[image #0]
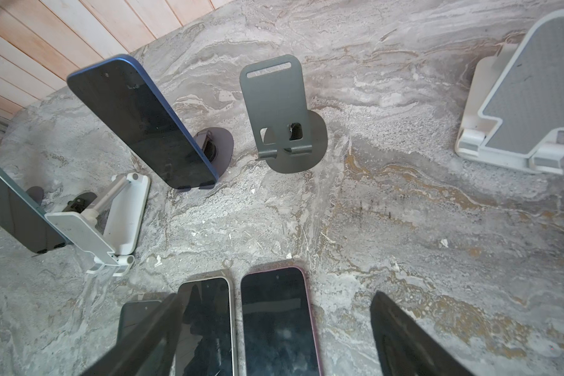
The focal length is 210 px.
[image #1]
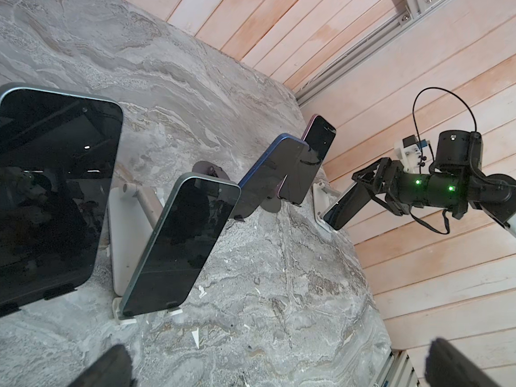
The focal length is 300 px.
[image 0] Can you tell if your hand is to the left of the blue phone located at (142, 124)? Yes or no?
no
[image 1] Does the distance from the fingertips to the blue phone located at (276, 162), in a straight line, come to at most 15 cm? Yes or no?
no
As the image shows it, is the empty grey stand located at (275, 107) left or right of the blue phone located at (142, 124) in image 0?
right
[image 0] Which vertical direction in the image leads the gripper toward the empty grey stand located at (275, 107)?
up
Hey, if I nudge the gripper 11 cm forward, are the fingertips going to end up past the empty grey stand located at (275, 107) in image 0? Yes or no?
no
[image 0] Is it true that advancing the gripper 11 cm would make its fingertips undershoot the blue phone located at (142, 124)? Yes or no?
yes
